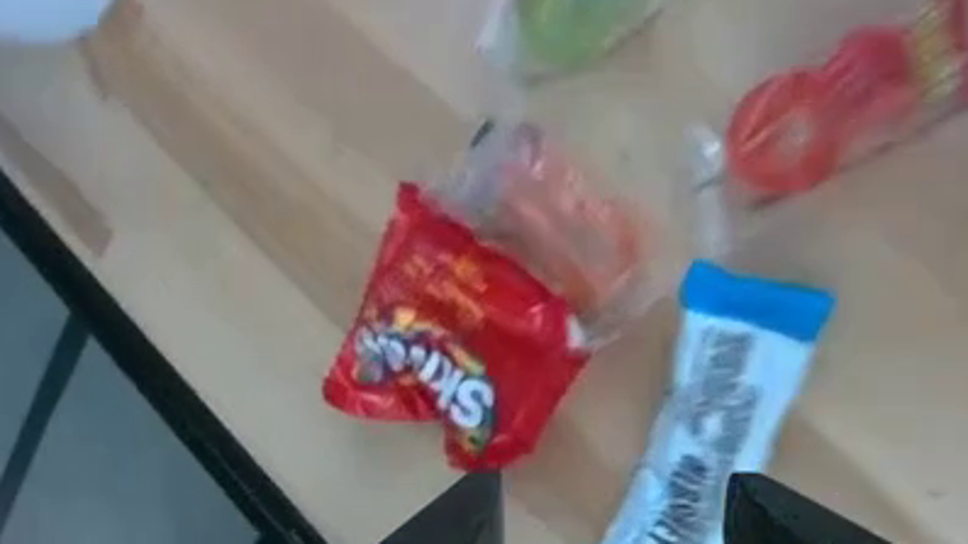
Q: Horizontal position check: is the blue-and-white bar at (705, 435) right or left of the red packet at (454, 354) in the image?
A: right
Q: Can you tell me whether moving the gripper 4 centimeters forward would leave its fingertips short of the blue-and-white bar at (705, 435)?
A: yes
